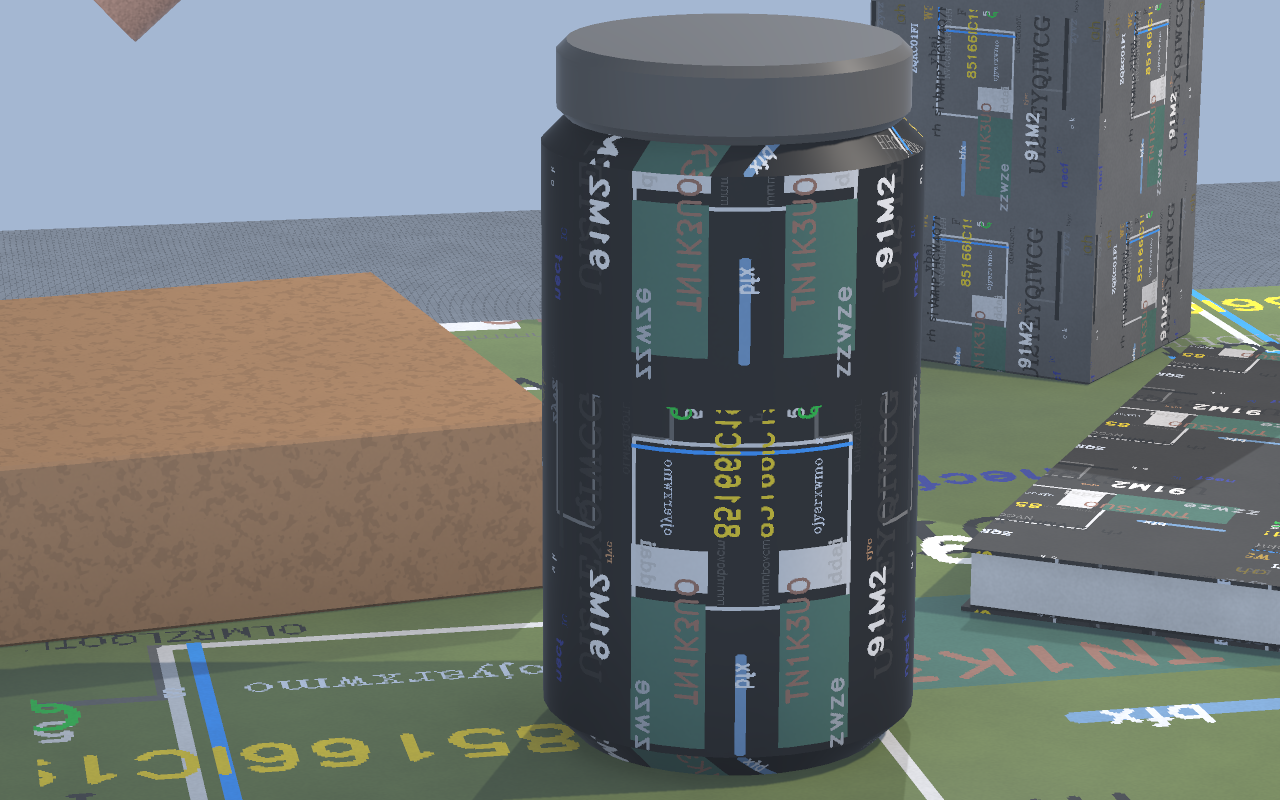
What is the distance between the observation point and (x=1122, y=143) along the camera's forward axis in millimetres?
977

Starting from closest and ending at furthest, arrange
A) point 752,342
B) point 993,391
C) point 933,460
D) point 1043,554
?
point 752,342
point 1043,554
point 933,460
point 993,391

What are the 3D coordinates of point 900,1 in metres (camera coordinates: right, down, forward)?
(0.074, -0.113, 0.985)

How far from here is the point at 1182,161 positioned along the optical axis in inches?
40.02

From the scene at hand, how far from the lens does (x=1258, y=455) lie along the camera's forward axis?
0.86 meters

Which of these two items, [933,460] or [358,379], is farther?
[933,460]

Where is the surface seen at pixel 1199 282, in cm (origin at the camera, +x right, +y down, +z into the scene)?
(81.0, -17.0, 504.7)

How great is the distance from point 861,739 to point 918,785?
0.01 meters

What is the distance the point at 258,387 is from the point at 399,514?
55 mm

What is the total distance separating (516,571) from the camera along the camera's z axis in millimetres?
796

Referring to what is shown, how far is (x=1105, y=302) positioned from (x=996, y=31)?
82 millimetres

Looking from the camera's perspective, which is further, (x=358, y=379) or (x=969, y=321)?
(x=969, y=321)

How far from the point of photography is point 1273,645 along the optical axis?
760 mm

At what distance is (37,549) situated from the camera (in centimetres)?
75.6

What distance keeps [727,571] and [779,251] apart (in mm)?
63

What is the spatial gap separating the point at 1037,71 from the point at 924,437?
0.375 feet

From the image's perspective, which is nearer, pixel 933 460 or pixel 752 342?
pixel 752 342

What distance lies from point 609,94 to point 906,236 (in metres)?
0.06

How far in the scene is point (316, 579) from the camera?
2.559ft

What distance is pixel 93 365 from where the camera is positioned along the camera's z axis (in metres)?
0.83

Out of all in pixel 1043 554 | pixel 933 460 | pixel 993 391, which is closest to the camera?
pixel 1043 554

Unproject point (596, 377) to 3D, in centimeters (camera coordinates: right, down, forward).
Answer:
(-0.8, -0.4, 67.0)

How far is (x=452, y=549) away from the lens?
790 millimetres
